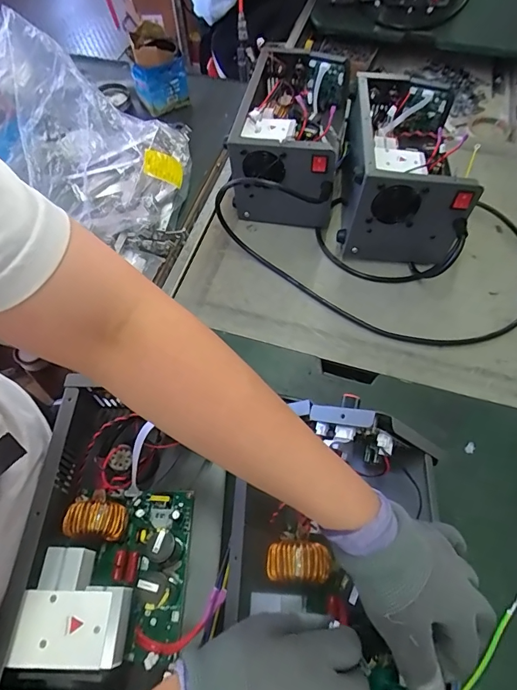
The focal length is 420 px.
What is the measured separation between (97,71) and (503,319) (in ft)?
3.322

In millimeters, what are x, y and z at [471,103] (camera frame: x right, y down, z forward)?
(536, -606, 1056)

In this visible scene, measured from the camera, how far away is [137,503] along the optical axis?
44.1cm

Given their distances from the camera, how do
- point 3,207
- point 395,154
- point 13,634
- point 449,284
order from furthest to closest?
point 449,284 > point 395,154 > point 13,634 > point 3,207

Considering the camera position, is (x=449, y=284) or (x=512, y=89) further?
(x=512, y=89)

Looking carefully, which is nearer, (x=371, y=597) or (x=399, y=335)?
(x=371, y=597)

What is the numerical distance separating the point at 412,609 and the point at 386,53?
117.1cm

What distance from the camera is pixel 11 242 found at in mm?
216

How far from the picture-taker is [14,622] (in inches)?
13.38

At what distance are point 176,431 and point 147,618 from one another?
0.728 ft

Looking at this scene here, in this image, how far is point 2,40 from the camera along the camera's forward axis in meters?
0.614

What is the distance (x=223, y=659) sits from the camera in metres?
0.267

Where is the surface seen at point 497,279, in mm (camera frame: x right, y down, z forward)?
(395, -108, 697)

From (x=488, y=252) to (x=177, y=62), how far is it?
694mm

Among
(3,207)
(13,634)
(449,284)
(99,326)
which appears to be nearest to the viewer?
(3,207)

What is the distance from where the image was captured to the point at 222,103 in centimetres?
89.5

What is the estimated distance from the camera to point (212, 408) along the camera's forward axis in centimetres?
28.6

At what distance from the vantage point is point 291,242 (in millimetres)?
736

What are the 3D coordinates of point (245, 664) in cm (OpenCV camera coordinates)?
(-0.8, 19.8, 26.1)

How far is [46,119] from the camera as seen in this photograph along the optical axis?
2.243 feet

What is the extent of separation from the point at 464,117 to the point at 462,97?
73mm

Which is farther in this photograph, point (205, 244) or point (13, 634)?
point (205, 244)

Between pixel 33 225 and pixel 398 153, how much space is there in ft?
1.832
